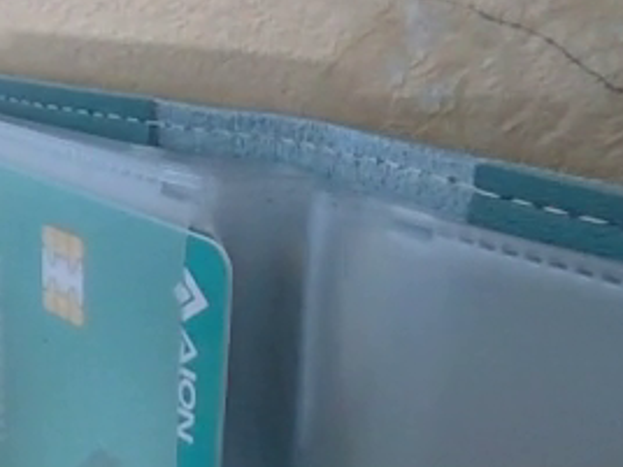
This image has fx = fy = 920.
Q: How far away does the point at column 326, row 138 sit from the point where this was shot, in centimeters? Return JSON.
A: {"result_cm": 9.5}
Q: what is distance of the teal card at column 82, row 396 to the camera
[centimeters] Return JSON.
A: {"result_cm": 11.0}
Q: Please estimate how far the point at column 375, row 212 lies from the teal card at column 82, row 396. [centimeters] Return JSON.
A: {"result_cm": 4.5}
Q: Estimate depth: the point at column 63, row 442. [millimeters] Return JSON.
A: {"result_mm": 115}
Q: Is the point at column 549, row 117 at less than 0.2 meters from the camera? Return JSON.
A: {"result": true}
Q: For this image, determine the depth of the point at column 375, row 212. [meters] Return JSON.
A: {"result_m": 0.090}
